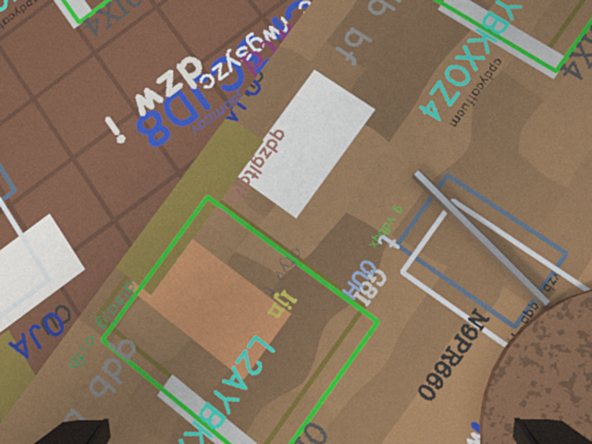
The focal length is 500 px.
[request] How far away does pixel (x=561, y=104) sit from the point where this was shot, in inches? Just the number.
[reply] 6.7
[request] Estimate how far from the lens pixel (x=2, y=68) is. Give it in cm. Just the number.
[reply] 19.4
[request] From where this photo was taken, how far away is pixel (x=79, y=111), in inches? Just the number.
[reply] 7.4
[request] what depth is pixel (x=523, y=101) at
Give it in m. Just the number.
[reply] 0.171
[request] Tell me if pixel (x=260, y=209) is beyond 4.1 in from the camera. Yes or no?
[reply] yes
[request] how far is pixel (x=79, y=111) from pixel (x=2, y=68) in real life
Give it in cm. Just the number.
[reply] 3.7
